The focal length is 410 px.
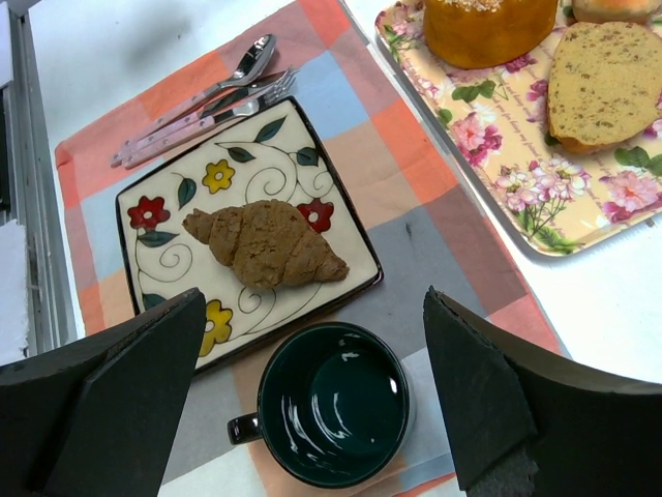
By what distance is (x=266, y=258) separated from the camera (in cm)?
30.1

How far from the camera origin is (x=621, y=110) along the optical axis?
289mm

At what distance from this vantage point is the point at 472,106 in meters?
0.35

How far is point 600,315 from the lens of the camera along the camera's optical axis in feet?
0.90

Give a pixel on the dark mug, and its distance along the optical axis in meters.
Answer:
(332,404), 0.287 meters

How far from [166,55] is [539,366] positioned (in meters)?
0.55

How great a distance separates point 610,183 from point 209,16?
473 mm

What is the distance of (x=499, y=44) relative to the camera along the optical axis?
1.104 feet

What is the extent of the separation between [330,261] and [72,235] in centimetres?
30.5

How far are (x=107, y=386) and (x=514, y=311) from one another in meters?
0.27

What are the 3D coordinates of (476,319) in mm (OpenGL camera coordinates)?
(41, -18, -113)

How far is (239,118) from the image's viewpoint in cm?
41.9

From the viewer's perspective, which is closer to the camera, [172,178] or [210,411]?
[210,411]

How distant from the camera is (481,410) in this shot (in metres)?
0.10

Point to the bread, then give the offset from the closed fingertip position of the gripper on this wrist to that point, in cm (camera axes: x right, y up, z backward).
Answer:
[267,243], offset (-4.1, 2.5, -15.3)

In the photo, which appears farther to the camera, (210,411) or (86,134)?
(86,134)

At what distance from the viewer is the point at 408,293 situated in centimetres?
31.3

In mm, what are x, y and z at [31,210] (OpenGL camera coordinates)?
(-350, 52, -468)

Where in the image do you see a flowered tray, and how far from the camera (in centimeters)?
[498, 175], 32.4 centimeters

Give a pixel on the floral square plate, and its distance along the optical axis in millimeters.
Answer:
(166, 259), 377 millimeters

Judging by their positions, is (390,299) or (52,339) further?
(52,339)
